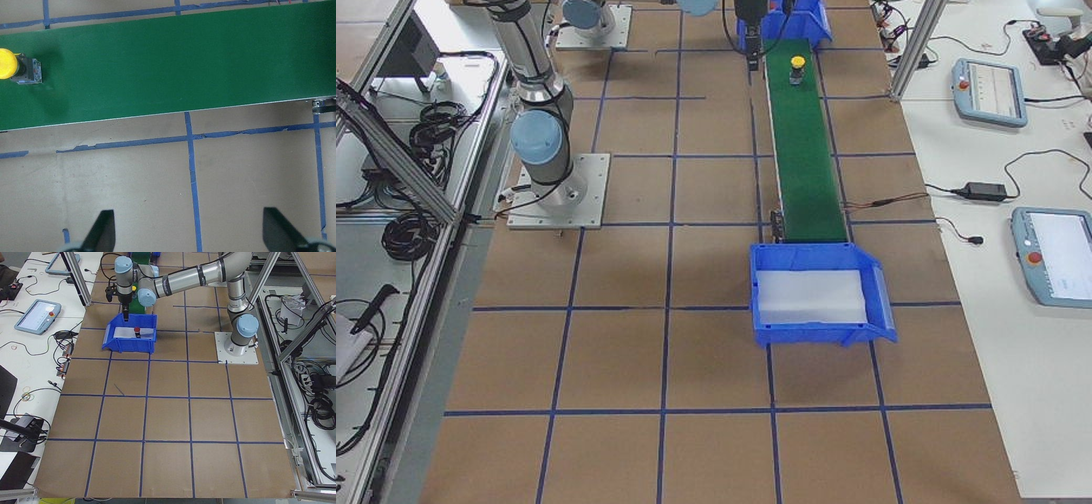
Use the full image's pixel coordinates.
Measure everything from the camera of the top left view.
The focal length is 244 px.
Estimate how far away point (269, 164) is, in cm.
45.6
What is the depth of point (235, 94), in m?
0.379
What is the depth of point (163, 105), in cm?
38.1
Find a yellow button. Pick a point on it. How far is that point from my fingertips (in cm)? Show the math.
Where the fingertips would meet: at (187, 213), depth: about 16.0 cm
Yellow button: at (7, 64), depth: about 30.8 cm
Forward = object depth - fingertip depth = 30.8 - 16.0 = 14.8 cm
Right of the fingertips: about -21.6 cm
Down from the fingertips: about -13.5 cm
Straight-line distance = sqrt(forward^2 + right^2 + down^2) = sqrt(14.8^2 + (-21.6)^2 + (-13.5)^2) = 29.5 cm
